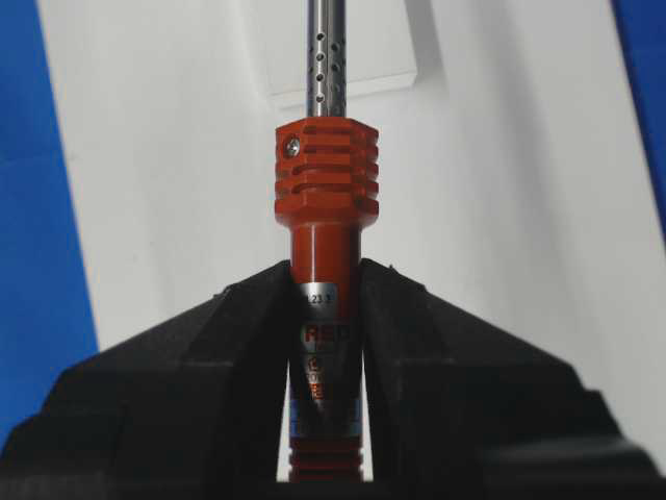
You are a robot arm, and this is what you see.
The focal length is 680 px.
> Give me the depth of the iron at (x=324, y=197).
The camera is separated from the iron at (x=324, y=197) by 5.8 inches.
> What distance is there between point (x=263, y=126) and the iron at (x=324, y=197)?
The Euclidean distance from point (x=263, y=126) to the iron at (x=324, y=197) measures 4.9 inches.
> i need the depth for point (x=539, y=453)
The distance between the camera and point (x=539, y=453) comes out to 2.7 inches.
